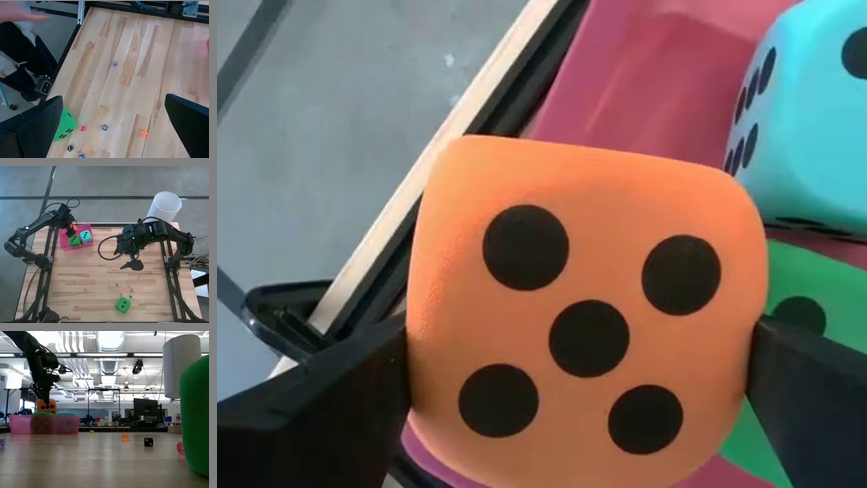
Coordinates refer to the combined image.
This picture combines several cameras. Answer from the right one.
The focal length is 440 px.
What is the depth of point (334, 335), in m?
0.249
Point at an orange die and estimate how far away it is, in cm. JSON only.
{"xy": [584, 354], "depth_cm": 9.2}
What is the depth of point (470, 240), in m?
0.088
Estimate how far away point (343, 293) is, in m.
0.254
